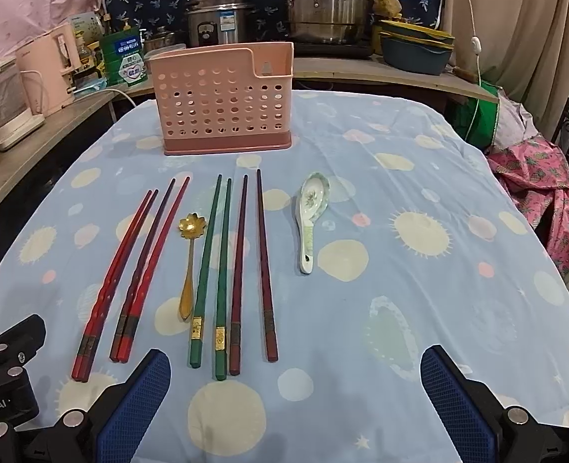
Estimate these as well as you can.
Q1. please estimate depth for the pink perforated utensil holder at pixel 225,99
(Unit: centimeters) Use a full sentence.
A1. The z-distance from the camera to the pink perforated utensil holder at pixel 225,99 is 37.0 cm.

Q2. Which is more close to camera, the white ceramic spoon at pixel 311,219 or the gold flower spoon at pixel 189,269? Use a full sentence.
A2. Between the gold flower spoon at pixel 189,269 and the white ceramic spoon at pixel 311,219, the nearer to the camera turns out to be the gold flower spoon.

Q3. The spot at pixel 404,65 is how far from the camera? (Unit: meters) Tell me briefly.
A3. The depth of the spot at pixel 404,65 is 0.772 m.

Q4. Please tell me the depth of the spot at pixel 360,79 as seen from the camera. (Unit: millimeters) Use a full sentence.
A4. The spot at pixel 360,79 has a depth from the camera of 709 mm.

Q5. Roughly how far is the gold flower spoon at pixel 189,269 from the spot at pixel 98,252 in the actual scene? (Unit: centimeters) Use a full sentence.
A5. The segment joining the gold flower spoon at pixel 189,269 and the spot at pixel 98,252 has a length of 11.4 cm.

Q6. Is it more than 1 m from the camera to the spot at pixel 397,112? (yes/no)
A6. no

